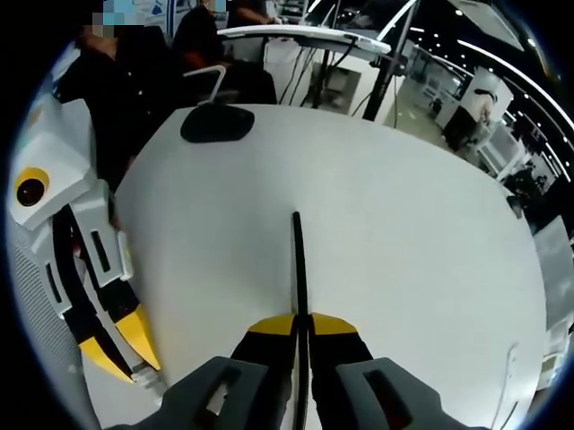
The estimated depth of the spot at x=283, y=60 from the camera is 44.0in.
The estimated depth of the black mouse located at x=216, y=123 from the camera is 7.6in.
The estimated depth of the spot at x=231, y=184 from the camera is 6.9in.
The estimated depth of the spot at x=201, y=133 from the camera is 7.5in.
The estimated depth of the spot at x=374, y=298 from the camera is 5.4in.
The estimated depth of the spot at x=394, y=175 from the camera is 8.7in.
